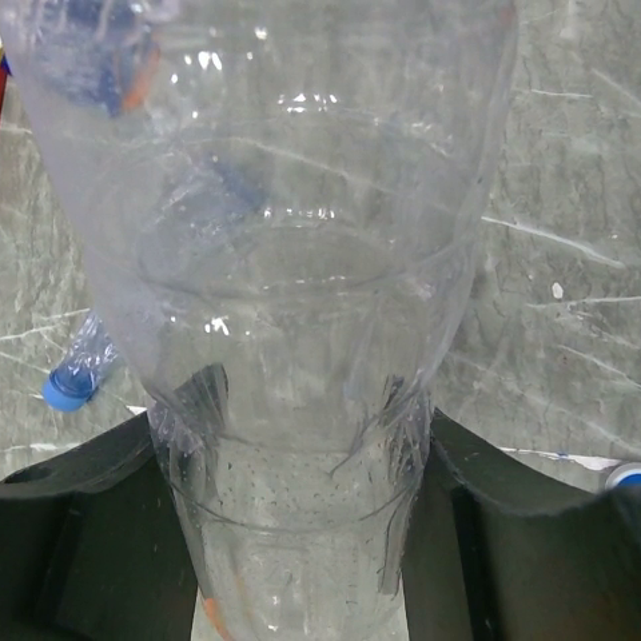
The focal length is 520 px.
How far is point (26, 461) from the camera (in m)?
0.436
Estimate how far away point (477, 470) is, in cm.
8.1
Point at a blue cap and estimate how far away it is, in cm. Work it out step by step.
Position in the image: (55, 394)
Opposite edges: (43, 384), (81, 406)
Size in the image = sqrt((81 - 43)**2 + (406 - 384)**2) = 44 px
Physical size ~ 3.2 cm
Distance from the camera = focal length * physical size / size in the image = 520 * 3.2 / 44 = 37.8 cm
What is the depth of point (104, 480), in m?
0.074
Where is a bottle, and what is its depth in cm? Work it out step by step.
Position in the image: (91, 359)
Opposite edges: (66, 355), (103, 379)
Size in the image = sqrt((103 - 66)**2 + (379 - 355)**2) = 44 px
Physical size ~ 3.3 cm
Distance from the camera = focal length * physical size / size in the image = 520 * 3.3 / 44 = 39.0 cm
